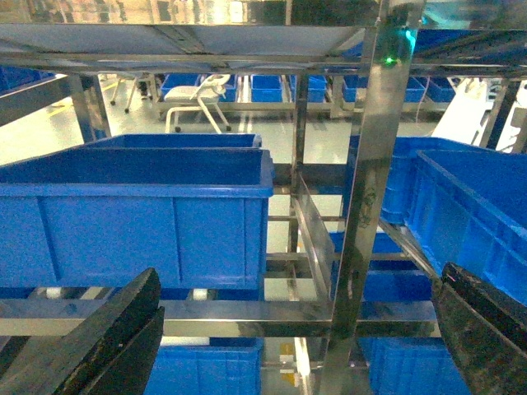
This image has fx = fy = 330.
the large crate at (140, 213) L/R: Left
